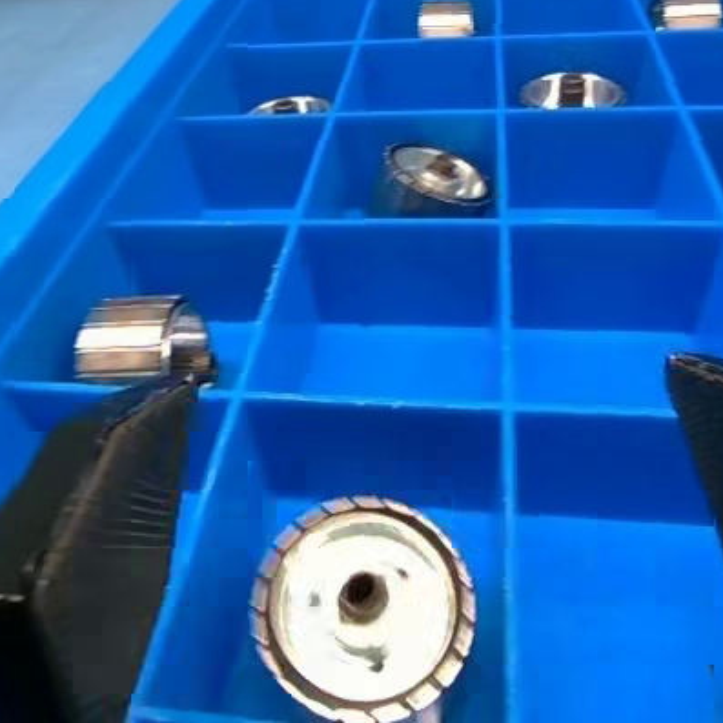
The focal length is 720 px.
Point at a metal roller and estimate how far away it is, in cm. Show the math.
Position in the image: (361, 596)
Opposite edges: (252, 610), (474, 610)
Size in pixels = 474 - 252 = 222 px
Physical size: about 3.6 cm
Distance from the camera = focal length * physical size / size in pixels = 720 * 3.6 / 222 = 11.7 cm
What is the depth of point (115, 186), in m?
0.19
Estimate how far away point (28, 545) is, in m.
0.06
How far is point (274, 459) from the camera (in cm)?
14.8
